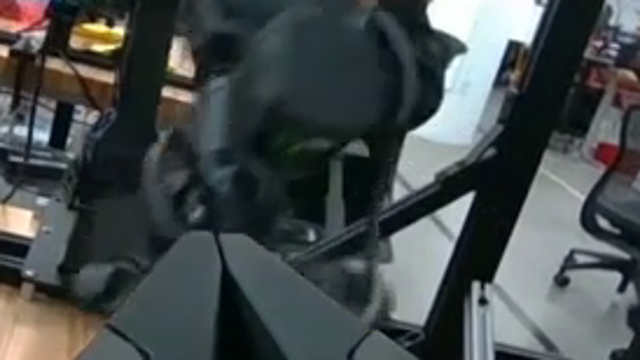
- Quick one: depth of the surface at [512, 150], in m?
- ~0.74 m.
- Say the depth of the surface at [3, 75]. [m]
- ~1.58 m.
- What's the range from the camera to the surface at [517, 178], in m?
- ~0.75 m.
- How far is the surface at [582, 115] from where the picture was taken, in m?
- ~5.43 m.
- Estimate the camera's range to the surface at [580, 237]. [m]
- ~4.76 m.
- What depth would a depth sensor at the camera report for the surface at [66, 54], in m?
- ~1.70 m.
